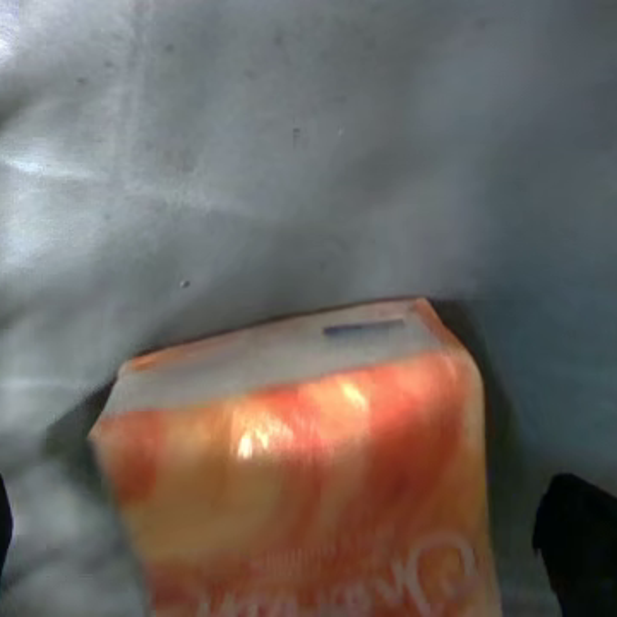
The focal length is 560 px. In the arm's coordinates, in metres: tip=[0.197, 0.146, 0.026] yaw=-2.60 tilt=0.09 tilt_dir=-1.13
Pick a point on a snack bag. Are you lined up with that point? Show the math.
Snack bag: at (287, 437)
Where the gripper would land: (263, 506)
Error right in the picture ≈ 0.003 m
Error up in the picture ≈ 0.022 m
Picture right, in the arm's axes = (cos(yaw), sin(yaw)) = (cos(-2.60), sin(-2.60)) = (-0.857, -0.516)
Picture up, in the arm's axes = (-sin(yaw), cos(yaw)) = (0.516, -0.857)
Move = error right × picture right + error up × picture up = 0.003 × (-0.857, -0.516) + 0.022 × (0.516, -0.857) = (0.009, -0.020) m
Goal = tip + move = (0.197, 0.146) + (0.009, -0.020) = (0.206, 0.126) m
Distance to move = √(0.009² + (-0.020)²) = 0.022 m
Lined up (within 0.02 m)? 0.022 ≥ 0.02, so no
